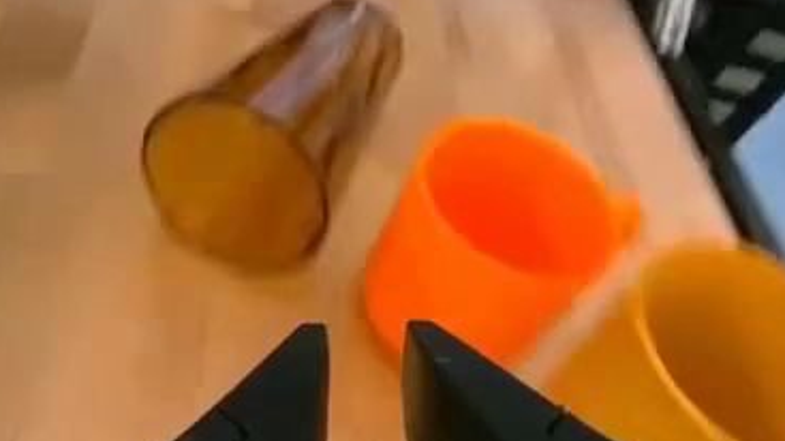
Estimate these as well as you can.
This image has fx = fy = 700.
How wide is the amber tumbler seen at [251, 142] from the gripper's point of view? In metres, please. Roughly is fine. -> 0.07 m
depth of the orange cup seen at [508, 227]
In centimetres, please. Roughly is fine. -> 32 cm
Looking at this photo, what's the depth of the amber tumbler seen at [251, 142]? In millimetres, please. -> 282 mm
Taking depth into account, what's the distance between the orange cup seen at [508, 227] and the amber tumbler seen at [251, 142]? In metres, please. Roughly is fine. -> 0.13 m
